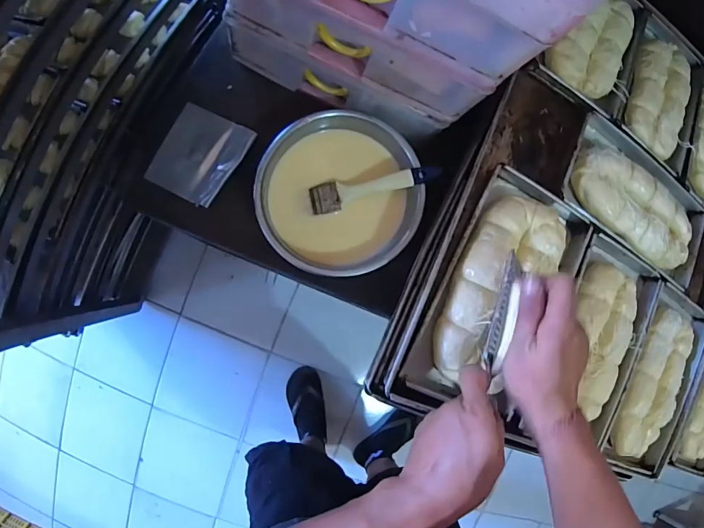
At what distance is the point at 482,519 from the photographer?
4.795ft

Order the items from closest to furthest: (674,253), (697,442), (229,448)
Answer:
(674,253) < (697,442) < (229,448)

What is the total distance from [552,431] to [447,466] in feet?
0.308

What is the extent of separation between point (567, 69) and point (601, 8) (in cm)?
15.3

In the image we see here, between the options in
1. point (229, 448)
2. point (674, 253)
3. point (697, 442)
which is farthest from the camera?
point (229, 448)

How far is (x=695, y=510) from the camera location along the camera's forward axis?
5.689ft

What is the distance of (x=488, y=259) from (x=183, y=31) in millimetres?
703

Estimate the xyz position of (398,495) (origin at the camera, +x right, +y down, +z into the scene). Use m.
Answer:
(0.032, 0.176, 0.305)

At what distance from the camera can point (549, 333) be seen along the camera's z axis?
31.9 cm

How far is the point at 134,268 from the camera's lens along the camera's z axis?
113.7 cm

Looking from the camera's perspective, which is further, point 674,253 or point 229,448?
point 229,448

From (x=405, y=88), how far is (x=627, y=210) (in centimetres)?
29.6

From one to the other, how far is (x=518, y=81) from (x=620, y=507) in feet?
1.548

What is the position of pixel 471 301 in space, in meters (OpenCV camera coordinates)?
(0.117, 0.036, 0.421)

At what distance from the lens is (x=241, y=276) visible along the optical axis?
4.348ft

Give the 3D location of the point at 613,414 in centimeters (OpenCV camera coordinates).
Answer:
(32.1, 18.0, 45.4)

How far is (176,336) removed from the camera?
1.306m

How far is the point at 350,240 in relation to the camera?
504 millimetres

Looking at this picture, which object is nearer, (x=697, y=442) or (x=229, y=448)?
(x=697, y=442)

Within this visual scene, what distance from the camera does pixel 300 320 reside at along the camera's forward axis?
134.3 centimetres

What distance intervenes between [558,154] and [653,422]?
377 mm

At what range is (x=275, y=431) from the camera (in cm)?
132.5
